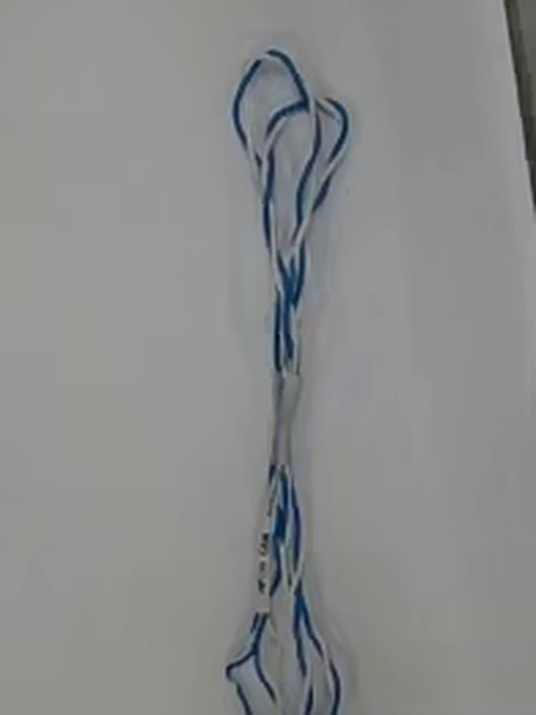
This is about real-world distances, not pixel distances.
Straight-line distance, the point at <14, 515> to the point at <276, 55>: 10.8 cm.
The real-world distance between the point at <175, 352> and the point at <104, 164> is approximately 3.9 cm.
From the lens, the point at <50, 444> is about 22.6 cm away.
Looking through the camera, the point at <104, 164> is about 21.5 cm away.
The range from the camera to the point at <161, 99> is 21.1 cm.
